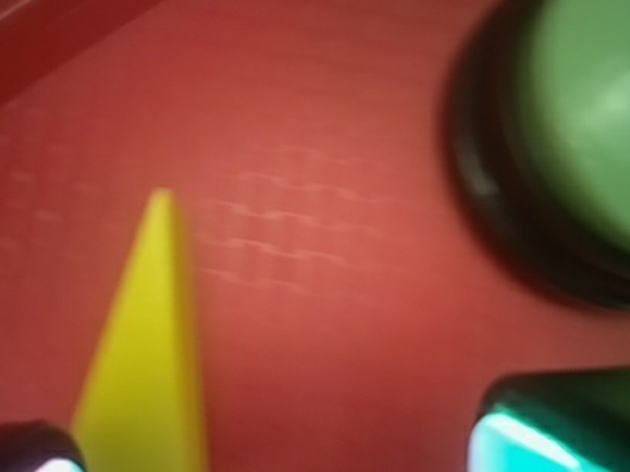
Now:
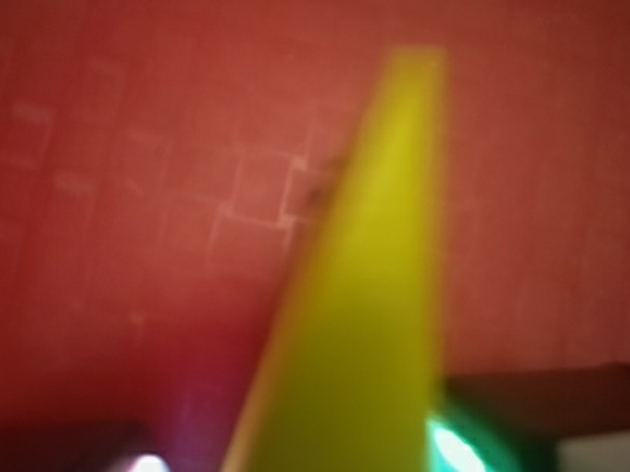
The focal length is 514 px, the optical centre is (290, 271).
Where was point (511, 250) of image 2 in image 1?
[278, 263]
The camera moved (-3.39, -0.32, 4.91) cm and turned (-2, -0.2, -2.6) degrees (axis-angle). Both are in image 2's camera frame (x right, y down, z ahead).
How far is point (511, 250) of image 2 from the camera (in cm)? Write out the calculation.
In image 1: (278, 263)
Lens distortion: small
Corrected for the turn = (278, 263) rotated by (2, 0.2, 2.6) degrees = (281, 245)
Shift in x = 281 - 511 = -230 px
Pixels from centre = 281 - 290 = -9 px
Depth = (focal length * move right - pixels from centre * move ahead) / shift = (514 * (-3.39) - (-9) * 4.91) / (-230) = (-1742.46 - (-44.19)) / (-230) = -1698.27 / (-230) = 7.4 cm
